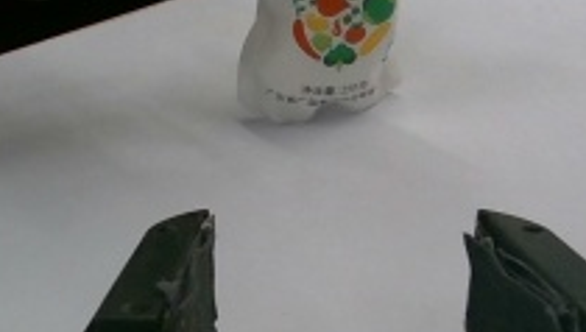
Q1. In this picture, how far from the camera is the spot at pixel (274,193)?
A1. In this image, the depth of the spot at pixel (274,193) is roughly 29.2 cm.

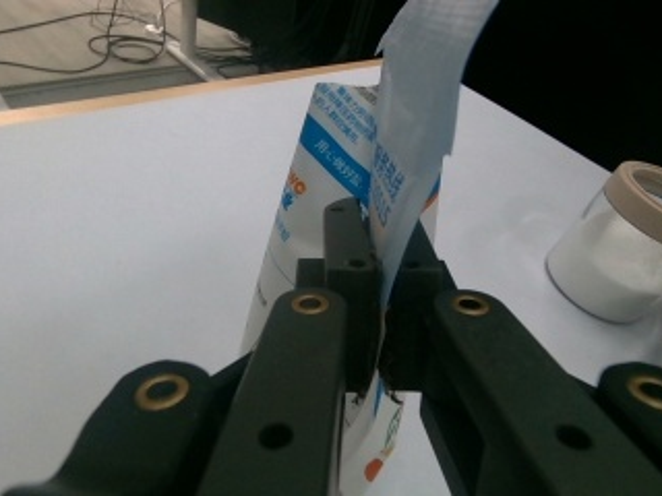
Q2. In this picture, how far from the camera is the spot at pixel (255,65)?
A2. In this image, the depth of the spot at pixel (255,65) is roughly 199.7 cm.

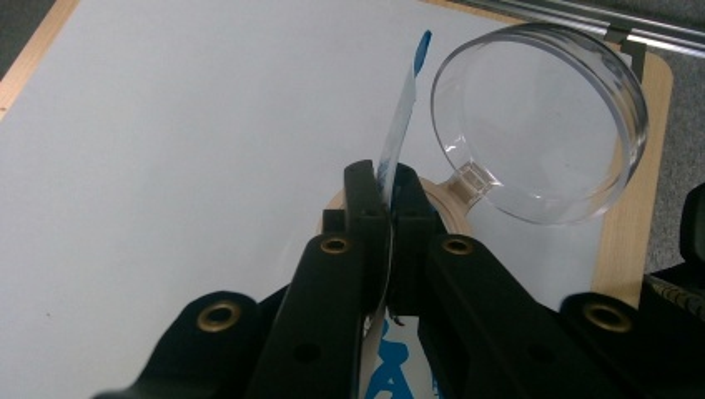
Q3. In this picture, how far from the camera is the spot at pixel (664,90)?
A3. In this image, the depth of the spot at pixel (664,90) is roughly 32.4 cm.

